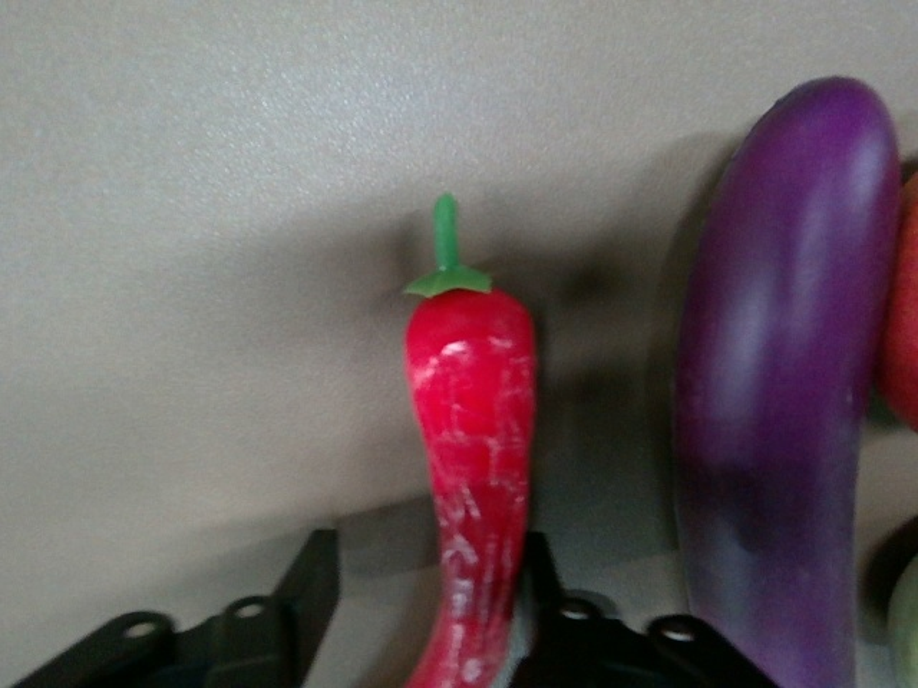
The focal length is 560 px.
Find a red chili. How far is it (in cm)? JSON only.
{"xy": [469, 343], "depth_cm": 11.2}
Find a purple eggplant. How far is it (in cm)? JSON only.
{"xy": [789, 283], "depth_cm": 10.1}
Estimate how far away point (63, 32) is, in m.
0.119
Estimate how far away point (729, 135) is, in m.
0.131
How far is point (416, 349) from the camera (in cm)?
11.6
